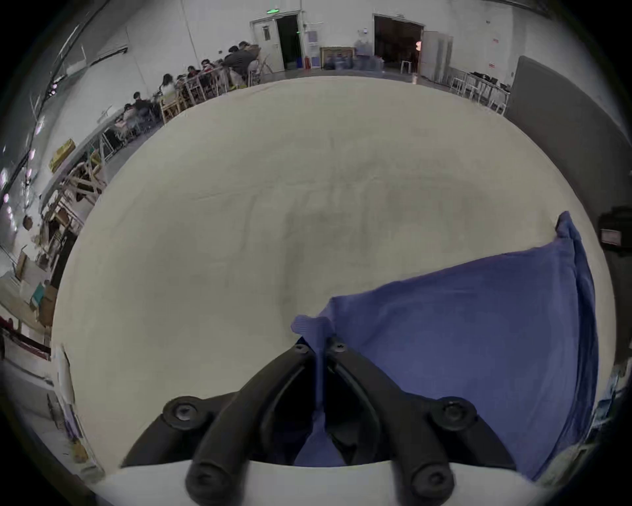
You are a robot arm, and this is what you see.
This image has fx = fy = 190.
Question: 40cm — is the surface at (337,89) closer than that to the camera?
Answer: no

